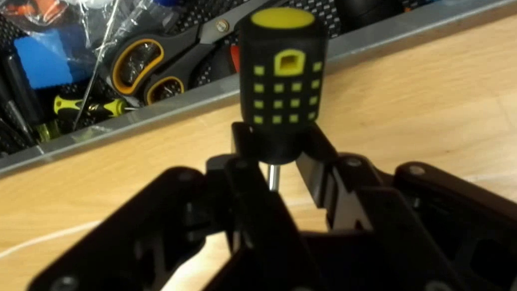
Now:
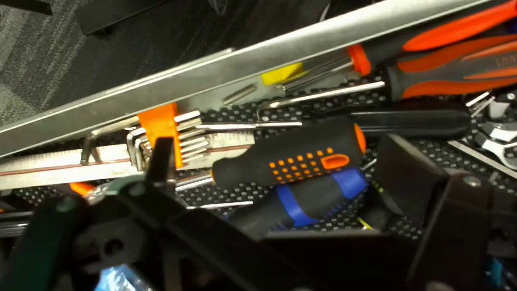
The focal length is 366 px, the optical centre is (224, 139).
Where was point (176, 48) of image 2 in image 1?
out of view
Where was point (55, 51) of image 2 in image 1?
out of view
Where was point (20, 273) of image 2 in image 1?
on the gripper
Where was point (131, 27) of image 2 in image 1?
out of view
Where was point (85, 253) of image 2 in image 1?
on the gripper
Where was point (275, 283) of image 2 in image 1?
on the gripper
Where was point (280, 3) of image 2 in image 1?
out of view
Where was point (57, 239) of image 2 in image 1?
on the gripper
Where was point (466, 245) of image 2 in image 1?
on the gripper
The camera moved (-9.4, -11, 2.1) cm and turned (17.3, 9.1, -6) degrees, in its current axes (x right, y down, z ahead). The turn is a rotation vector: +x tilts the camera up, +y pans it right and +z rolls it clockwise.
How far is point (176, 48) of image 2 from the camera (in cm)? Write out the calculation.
Match in image 1: out of view, so can't triangulate
Depth ≈ 96.1 cm
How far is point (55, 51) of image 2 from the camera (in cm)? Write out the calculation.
Match in image 1: out of view, so can't triangulate
Depth ≈ 102.5 cm
